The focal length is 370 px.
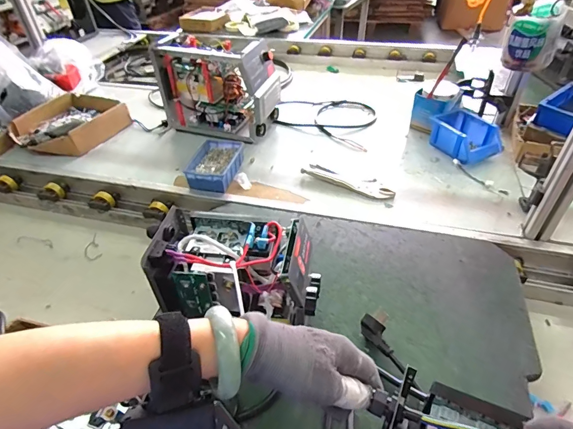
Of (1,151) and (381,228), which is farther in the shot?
(1,151)

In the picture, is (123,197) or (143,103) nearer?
(123,197)

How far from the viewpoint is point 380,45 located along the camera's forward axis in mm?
1586

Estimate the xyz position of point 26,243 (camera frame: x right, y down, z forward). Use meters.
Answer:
(-0.598, 0.067, 0.860)

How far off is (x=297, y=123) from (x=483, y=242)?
59.4 centimetres

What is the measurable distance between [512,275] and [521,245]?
10.6 cm

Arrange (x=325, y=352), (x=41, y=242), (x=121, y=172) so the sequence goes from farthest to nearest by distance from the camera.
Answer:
(x=121, y=172), (x=41, y=242), (x=325, y=352)

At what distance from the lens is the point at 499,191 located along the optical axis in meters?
0.806

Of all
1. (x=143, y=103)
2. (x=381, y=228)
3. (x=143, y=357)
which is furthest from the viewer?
(x=143, y=103)

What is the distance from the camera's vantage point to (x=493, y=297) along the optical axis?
60.0cm

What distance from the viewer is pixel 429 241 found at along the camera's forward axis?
70.0 cm

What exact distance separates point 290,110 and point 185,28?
0.983 meters

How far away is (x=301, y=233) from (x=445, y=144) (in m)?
0.583

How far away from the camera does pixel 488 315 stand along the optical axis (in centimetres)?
57.9

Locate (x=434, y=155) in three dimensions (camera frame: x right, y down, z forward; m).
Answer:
(0.370, -0.147, 0.927)

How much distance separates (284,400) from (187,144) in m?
0.748

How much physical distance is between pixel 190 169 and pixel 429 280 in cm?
55.5

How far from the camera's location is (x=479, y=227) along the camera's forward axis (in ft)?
2.416

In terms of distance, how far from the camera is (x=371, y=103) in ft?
4.259

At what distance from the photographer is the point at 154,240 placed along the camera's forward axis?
0.492 meters

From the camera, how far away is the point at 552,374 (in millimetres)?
592

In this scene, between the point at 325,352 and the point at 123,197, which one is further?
the point at 123,197

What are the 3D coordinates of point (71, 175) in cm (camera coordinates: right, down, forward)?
(-54.0, -9.7, 94.0)
